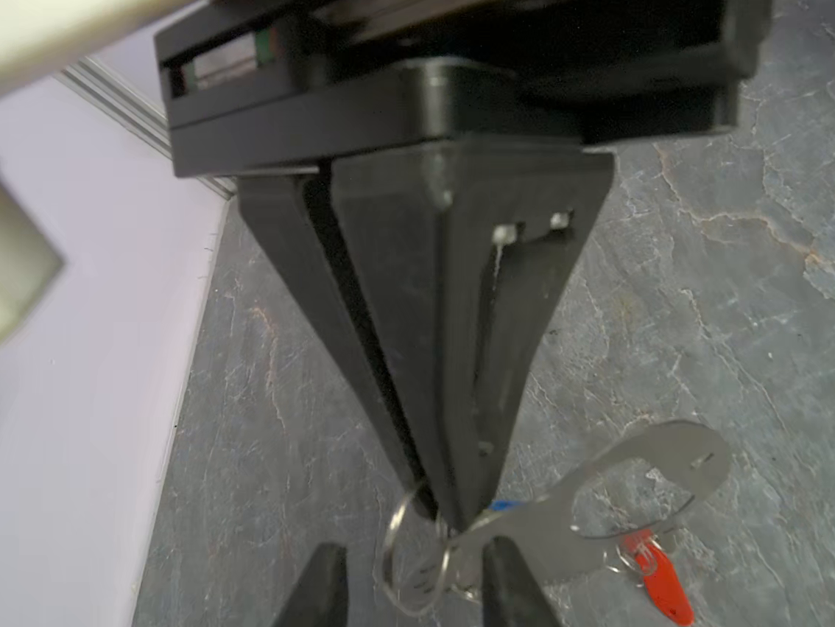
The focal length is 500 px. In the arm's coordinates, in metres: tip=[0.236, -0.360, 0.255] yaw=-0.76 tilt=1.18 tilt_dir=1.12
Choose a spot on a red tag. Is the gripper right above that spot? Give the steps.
Red tag: at (666, 587)
Spot straight below the gripper: (680, 623)
Offset right in the image: about -0.002 m
Offset up in the image: about 0.015 m
Image right, in the arm's axes = (cos(yaw), sin(yaw)) = (cos(-0.76), sin(-0.76)) = (0.725, -0.689)
Image up, in the arm's axes = (-sin(yaw), cos(yaw)) = (0.689, 0.725)
Move = offset right * image right + offset up * image up = -0.002 * (0.725, -0.689) + 0.015 * (0.689, 0.725) = (0.009, 0.012) m
Target = tip + move = (0.236, -0.360) + (0.009, 0.012) = (0.245, -0.348) m
Distance to move = sqrt(0.009^2 + 0.012^2) = 0.015 m
Lined up (within 0.02 m)? 0.015 < 0.02, so yes
